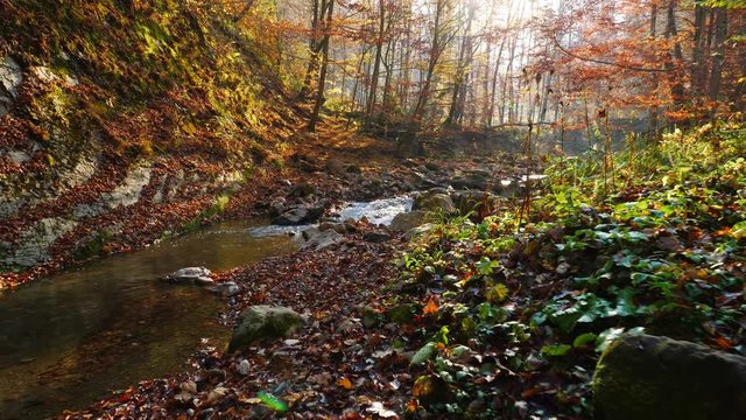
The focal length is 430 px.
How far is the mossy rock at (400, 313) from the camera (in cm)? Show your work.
Edges: (385, 314), (418, 311)
Real size ≈ 37.0 cm
Size in pixels = √((418 - 385)² + (314 - 311)²) = 33 px
Depth = focal length × real size / size in pixels = 430 × 37.0 / 33 = 482.1 cm
